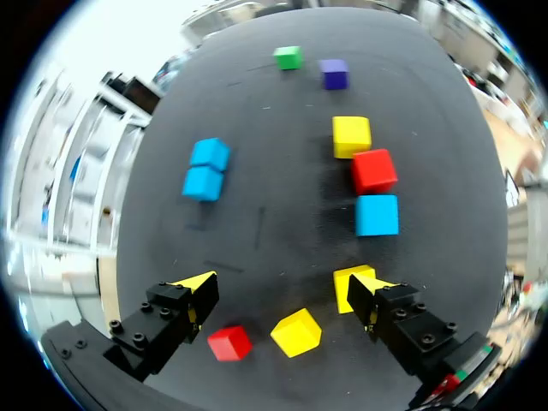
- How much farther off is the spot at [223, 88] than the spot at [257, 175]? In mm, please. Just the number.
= 58
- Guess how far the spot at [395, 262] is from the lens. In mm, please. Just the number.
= 135
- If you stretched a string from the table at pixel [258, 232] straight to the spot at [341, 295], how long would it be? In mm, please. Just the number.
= 99
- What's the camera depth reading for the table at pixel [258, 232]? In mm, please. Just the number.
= 178
